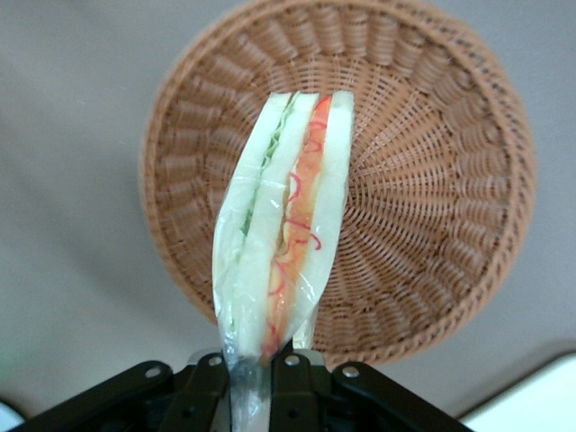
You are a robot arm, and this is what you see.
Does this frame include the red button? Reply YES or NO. NO
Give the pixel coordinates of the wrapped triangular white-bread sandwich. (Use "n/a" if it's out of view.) x=279, y=242
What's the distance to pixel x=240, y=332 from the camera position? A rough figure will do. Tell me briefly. Pixel x=240, y=332 sits 126 millimeters from the camera.
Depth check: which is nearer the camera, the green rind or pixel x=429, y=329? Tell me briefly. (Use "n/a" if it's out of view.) n/a
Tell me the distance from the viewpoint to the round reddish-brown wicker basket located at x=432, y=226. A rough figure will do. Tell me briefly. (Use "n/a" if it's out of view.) The camera is separated from the round reddish-brown wicker basket located at x=432, y=226 by 290 millimeters.
